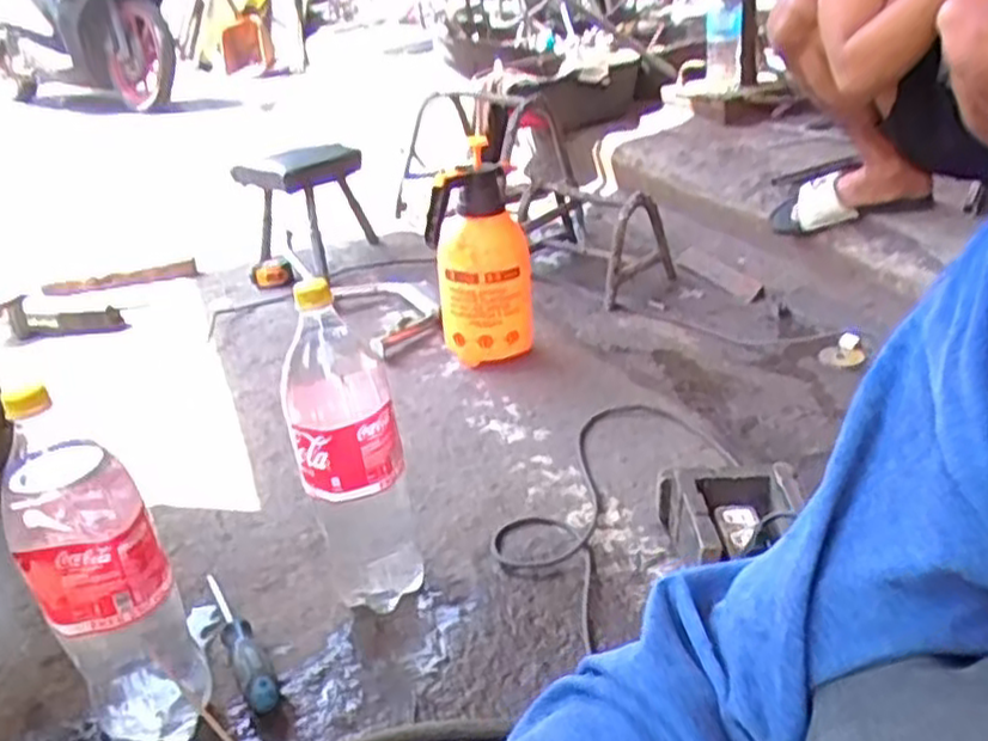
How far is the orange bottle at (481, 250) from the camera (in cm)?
129.6
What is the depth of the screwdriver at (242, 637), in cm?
82.1
